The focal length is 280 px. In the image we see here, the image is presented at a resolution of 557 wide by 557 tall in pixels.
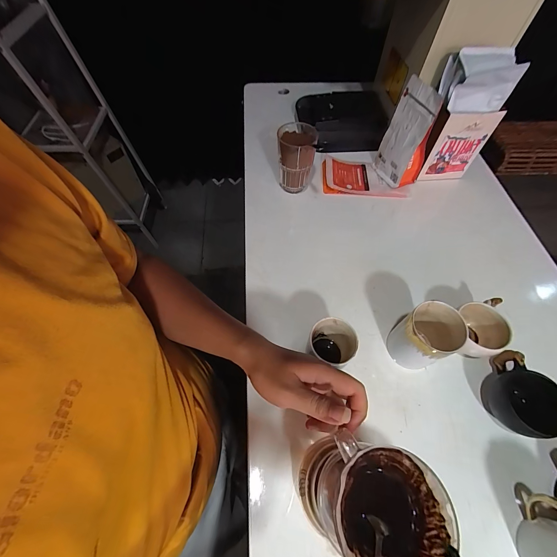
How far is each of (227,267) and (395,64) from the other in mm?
1281

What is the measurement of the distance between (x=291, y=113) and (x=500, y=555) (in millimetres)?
941

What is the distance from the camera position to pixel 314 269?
0.522 m

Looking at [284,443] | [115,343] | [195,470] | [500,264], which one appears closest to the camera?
[115,343]

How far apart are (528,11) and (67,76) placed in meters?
1.461

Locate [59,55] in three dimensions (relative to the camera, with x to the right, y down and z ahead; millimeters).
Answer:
(-835, -851, 1064)

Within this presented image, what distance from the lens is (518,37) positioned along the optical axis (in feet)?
1.767

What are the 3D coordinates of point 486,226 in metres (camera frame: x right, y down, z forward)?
(0.411, -0.102, 0.550)

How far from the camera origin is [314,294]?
1.647 feet

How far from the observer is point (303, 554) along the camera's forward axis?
327 mm

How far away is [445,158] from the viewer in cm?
60.6

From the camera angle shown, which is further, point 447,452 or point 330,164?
point 330,164

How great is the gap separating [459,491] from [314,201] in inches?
21.04

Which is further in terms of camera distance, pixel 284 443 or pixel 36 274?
pixel 284 443

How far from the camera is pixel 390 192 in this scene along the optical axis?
63.2 centimetres

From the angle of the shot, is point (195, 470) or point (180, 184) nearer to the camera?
point (195, 470)

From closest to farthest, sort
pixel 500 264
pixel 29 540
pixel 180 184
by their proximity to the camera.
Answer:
pixel 29 540, pixel 500 264, pixel 180 184

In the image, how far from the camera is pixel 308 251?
53.8 cm

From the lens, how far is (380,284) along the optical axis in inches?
20.04

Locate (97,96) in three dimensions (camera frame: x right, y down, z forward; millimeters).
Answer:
(-782, -789, 1206)

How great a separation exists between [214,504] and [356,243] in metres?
0.552

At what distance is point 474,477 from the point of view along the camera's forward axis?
0.371 metres
